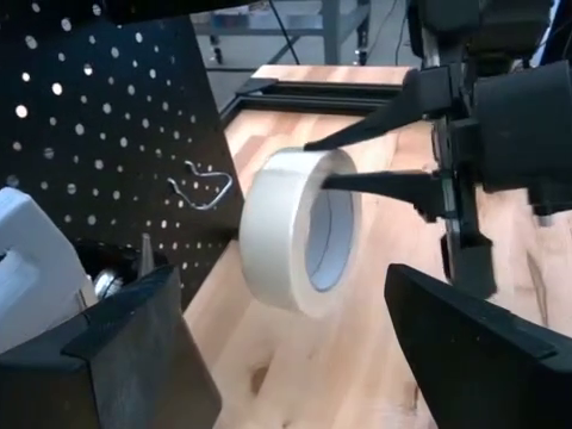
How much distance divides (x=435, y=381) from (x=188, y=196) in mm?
273

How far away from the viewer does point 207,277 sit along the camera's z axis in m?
0.400

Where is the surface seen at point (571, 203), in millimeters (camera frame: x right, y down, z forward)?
(115, -5, 165)

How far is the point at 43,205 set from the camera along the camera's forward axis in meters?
0.203

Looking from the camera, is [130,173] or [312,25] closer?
[130,173]

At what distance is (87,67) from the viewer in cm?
22.1

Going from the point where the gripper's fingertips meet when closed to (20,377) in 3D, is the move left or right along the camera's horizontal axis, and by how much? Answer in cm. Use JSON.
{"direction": "left", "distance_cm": 3.1}

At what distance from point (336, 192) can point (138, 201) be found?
14.4cm

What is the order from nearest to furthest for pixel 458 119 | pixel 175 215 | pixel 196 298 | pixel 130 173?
pixel 458 119
pixel 130 173
pixel 175 215
pixel 196 298

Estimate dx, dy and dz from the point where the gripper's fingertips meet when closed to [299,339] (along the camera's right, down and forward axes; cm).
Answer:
(1.1, 8.9, 22.8)

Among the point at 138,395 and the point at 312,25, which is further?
the point at 312,25

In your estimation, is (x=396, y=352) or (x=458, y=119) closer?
(x=458, y=119)

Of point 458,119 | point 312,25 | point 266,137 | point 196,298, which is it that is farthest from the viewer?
point 312,25

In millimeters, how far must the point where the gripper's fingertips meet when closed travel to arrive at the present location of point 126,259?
102

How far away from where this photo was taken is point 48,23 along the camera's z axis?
7.60 inches

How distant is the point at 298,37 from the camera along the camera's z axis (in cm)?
230.1

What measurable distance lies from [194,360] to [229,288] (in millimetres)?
181

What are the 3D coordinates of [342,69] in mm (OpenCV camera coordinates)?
(102, -265, 720)

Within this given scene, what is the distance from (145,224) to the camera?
0.928 feet

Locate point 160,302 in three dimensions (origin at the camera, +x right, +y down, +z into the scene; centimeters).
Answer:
(-2.8, 1.9, 8.3)

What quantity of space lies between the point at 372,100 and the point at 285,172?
0.424 metres

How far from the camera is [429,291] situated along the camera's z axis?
0.090 metres

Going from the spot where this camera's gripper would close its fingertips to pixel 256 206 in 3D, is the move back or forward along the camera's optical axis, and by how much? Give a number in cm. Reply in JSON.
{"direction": "forward", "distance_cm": 12.0}

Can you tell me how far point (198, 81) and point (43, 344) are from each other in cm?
29.6

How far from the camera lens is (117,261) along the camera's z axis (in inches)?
7.03

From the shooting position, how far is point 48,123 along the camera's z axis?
0.655ft
